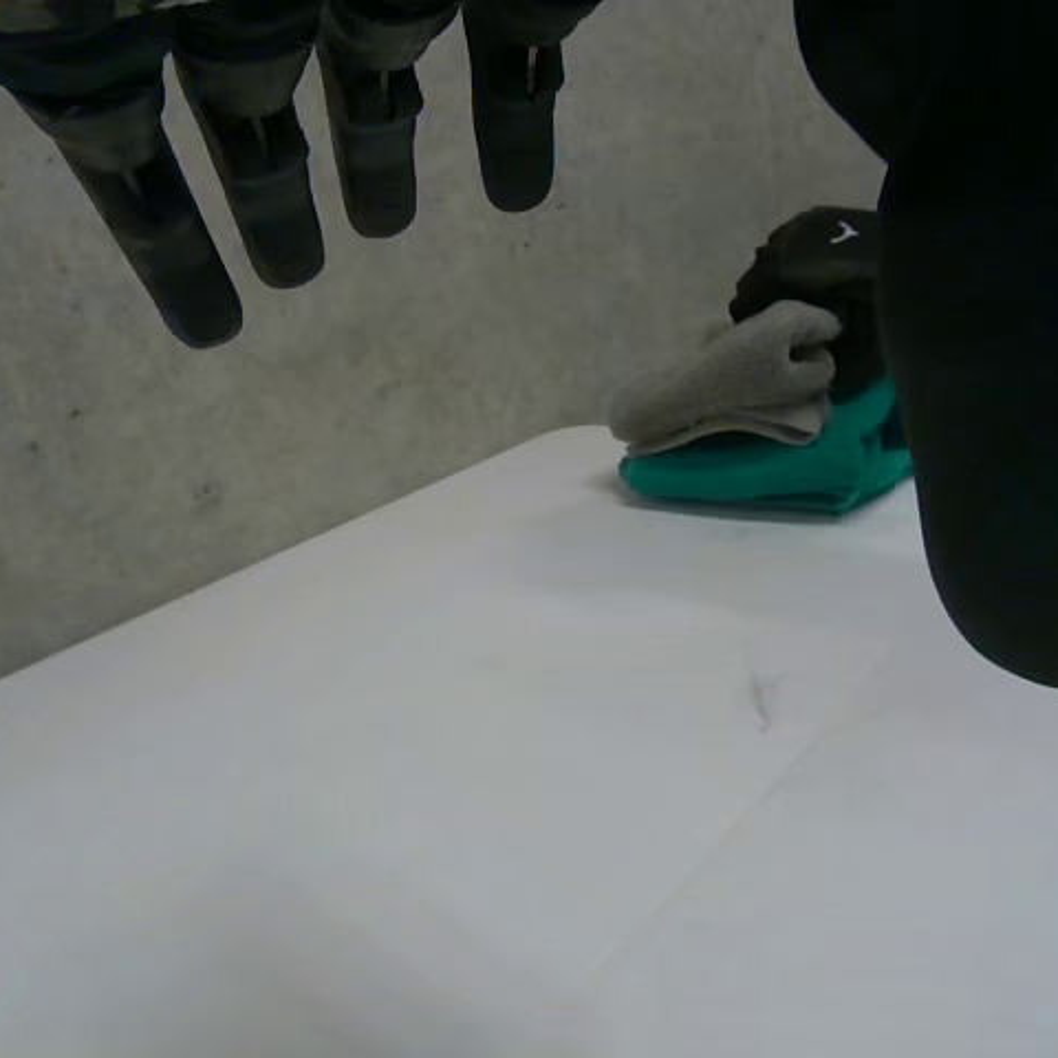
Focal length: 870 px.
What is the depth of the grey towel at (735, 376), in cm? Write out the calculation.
True size ≈ 14.4 cm
Opposite edges: (633, 384), (833, 370)
Size in the image = √((833 - 633)² + (384 - 370)²) = 200 px
Distance from the camera = focal length · true size / size in the image = 870 · 14.4 / 200 = 62.6 cm
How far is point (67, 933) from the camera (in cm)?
35.4
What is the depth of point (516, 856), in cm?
34.9
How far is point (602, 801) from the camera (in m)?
0.37
